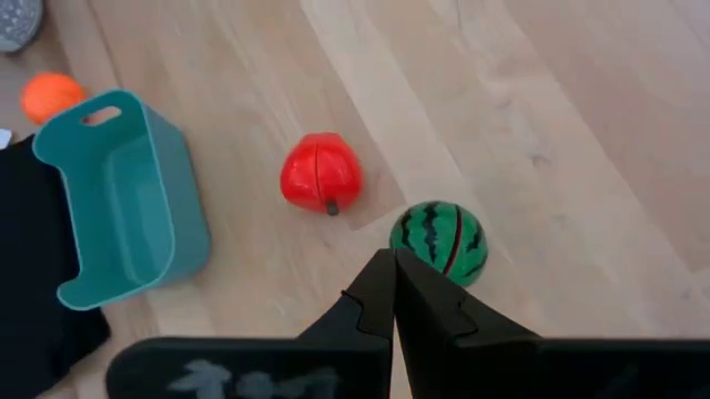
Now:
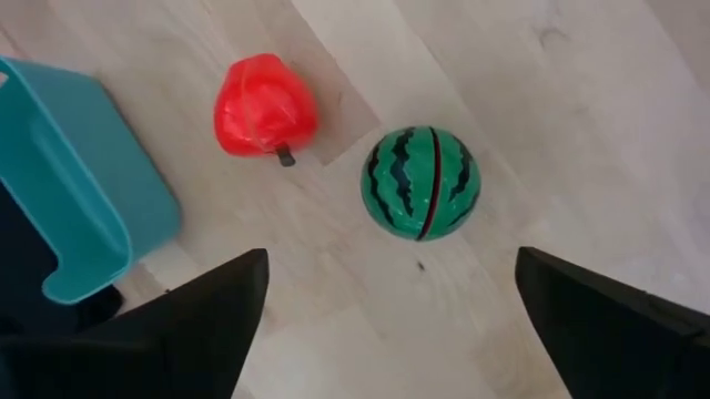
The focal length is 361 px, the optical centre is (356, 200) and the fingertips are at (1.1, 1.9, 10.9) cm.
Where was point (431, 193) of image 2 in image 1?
[452, 244]
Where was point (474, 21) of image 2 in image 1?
[486, 141]
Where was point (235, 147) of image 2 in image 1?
[293, 194]
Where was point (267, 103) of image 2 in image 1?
[328, 165]
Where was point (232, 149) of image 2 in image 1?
[290, 194]
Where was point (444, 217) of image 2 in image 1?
[461, 266]
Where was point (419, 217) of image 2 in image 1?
[441, 263]
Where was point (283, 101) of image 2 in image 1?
[340, 166]
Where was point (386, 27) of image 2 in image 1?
[422, 133]
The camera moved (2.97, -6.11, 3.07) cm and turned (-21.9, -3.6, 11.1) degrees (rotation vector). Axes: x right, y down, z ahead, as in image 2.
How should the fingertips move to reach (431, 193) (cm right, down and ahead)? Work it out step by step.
Match in image 1: (452, 244)
Lens distortion: small
Corrected for the turn = (452, 244) rotated by (21.9, 3.6, -11.1) degrees = (474, 81)
Parallax in y = 81 - 193 = -112 px
Pixels from centre = 81 - 200 = -119 px
Depth = (focal length * move down - pixels from centre * move ahead) / parallax = (361 * (-6.11) - (-119) * 3.07) / (-112) = (-2205.71 - (-365.33)) / (-112) = -1840.38 / (-112) = 16.4 cm
Right of the camera = (x - centre x) * depth / focal length = (431 - 356) * 16.4 / 361 = 3.4 cm
Down from the camera = (y - centre y) * depth / focal length = (193 - 200) * 16.4 / 361 = -0.3 cm
From the fingertips = (right, down, depth) - fingertips = (3.4, -0.3, 16.4) - (1.1, 1.9, 10.9) = (2.3, -2.2, 5.5) cm
Would the fingertips close on that exact spot? no
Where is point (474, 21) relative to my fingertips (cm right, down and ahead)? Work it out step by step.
Match in image 1: (486, 141)
Lens distortion: small
Corrected for the turn = (486, 141) rotated by (21.9, 3.6, -11.1) degrees = (506, -55)
Parallax in y = -55 - 21 = -76 px
Pixels from centre = -55 - 200 = -255 px
Depth = (focal length * move down - pixels from centre * move ahead) / parallax = (361 * (-6.11) - (-255) * 3.07) / (-76) = (-2205.71 - (-782.85)) / (-76) = -1422.86 / (-76) = 18.7 cm
Right of the camera = (x - centre x) * depth / focal length = (474 - 356) * 18.7 / 361 = 6.1 cm
Down from the camera = (y - centre y) * depth / focal length = (21 - 200) * 18.7 / 361 = -9.3 cm
From the fingertips = (right, down, depth) - fingertips = (6.1, -9.3, 18.7) - (1.1, 1.9, 10.9) = (5.0, -11.2, 7.8) cm
Would the fingertips close on that exact spot? no
